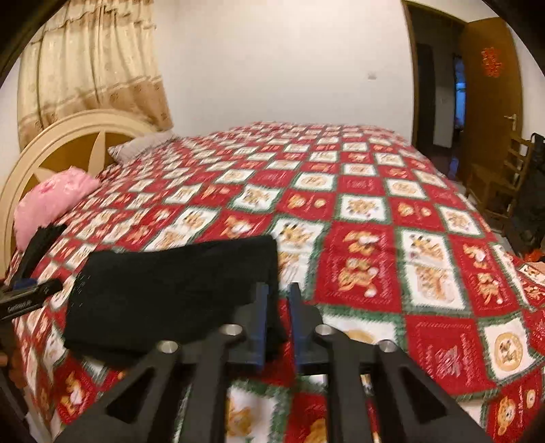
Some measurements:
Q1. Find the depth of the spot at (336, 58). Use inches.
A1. ~55.0 in

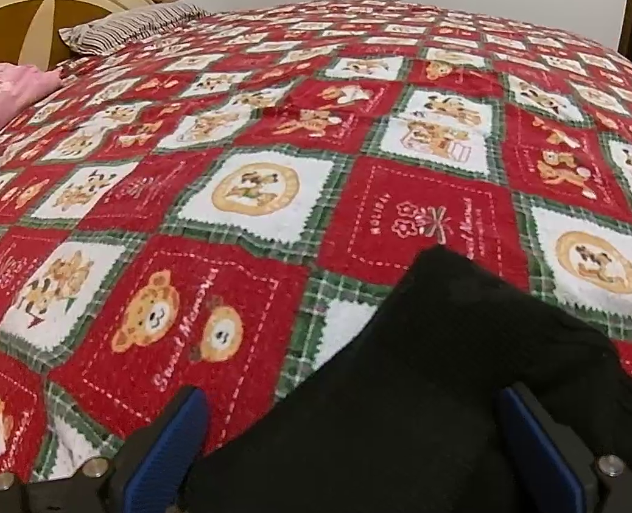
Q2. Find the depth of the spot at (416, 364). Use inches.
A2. ~3.9 in

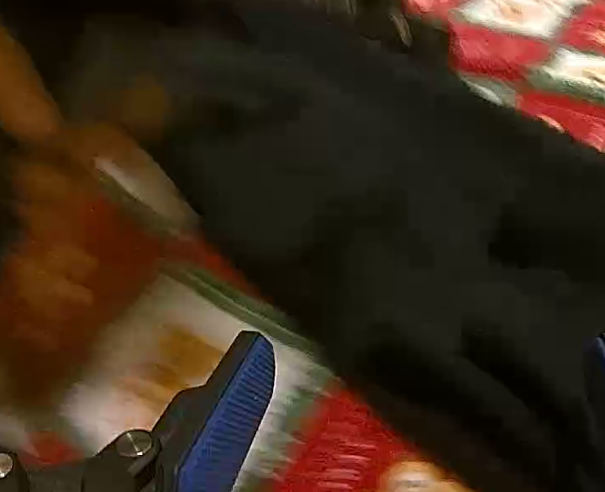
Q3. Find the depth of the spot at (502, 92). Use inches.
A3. ~11.1 in

